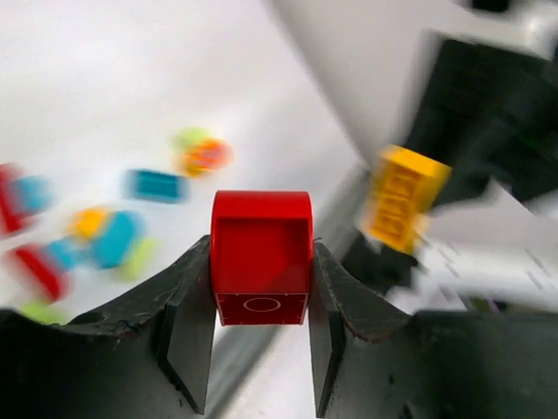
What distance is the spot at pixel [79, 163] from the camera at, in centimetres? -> About 44.2 cm from the camera.
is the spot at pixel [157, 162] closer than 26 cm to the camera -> no
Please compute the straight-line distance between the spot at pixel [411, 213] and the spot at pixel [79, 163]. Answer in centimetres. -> Close to 36.9 cm.
